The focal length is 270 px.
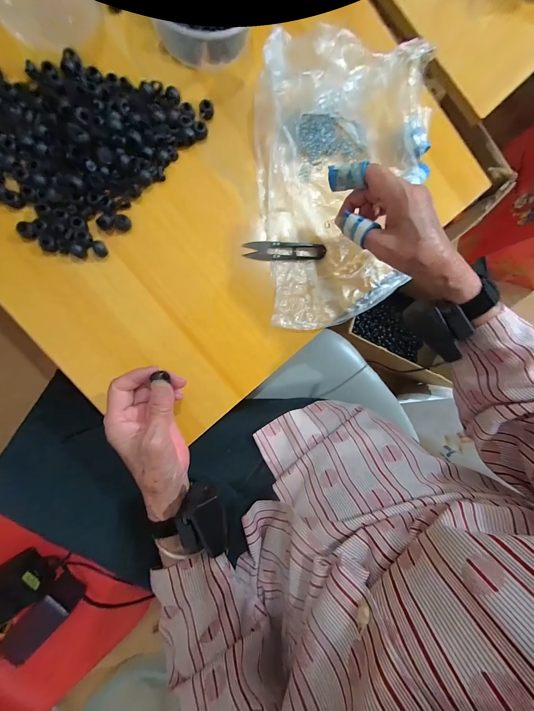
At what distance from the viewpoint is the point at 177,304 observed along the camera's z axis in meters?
0.320

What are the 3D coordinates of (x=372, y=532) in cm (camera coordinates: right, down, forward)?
(9.2, 15.5, 23.2)

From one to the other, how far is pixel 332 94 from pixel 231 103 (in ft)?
0.402

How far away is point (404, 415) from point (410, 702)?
41.2cm

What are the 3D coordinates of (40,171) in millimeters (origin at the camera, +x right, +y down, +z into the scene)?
(-244, -198, 286)

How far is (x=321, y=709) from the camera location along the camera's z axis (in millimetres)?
179

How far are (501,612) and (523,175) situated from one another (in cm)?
106.5

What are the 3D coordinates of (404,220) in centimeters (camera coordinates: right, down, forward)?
(12.5, -12.3, 24.1)

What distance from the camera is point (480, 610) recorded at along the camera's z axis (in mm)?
146

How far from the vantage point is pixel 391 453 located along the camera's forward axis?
0.961ft

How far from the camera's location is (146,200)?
314 millimetres

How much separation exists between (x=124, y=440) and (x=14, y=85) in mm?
398

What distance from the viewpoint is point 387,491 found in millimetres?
266

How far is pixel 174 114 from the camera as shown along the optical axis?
303mm

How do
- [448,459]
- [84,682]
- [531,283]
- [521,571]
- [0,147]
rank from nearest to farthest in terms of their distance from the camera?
[521,571]
[0,147]
[448,459]
[84,682]
[531,283]

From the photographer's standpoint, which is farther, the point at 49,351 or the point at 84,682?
the point at 84,682

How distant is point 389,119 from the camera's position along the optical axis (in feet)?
1.072

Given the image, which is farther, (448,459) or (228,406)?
(448,459)

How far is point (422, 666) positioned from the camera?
14.2cm

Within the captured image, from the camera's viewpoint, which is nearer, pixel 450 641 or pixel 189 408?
pixel 450 641

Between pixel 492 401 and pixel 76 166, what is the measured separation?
50.1cm

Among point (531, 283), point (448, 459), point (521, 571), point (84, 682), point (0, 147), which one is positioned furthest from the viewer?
point (531, 283)

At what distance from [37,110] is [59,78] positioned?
4.1 cm
